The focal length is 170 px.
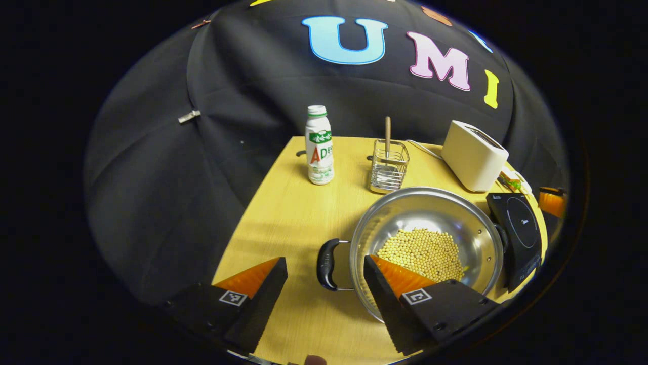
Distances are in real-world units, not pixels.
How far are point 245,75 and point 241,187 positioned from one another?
0.594m

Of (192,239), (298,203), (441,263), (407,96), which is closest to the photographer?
(441,263)

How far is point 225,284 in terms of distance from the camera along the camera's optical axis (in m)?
0.078

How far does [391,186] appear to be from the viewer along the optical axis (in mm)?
330

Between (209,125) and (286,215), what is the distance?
0.581m

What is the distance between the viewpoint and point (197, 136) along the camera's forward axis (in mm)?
479

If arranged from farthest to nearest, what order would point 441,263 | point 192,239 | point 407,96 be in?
point 407,96 > point 192,239 > point 441,263

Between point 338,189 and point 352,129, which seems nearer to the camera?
point 338,189

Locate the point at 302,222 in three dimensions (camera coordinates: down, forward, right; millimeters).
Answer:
(76, 288, -39)

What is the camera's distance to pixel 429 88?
464mm

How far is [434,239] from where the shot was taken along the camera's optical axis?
23.1cm

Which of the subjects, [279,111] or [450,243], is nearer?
[450,243]

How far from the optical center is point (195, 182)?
47.6cm

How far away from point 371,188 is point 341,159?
6.33 inches

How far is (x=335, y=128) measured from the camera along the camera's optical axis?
2.119 ft

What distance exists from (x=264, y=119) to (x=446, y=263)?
0.770 metres

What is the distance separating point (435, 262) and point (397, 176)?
21.0cm

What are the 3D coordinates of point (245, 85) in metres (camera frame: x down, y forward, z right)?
(-0.455, 0.474, -0.311)

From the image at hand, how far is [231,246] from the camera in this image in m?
0.233

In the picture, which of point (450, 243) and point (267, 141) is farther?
point (267, 141)

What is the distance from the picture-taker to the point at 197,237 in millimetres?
450

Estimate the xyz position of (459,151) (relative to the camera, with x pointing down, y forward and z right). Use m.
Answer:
(-0.118, 0.355, 0.419)

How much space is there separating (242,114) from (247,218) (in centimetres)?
52.6
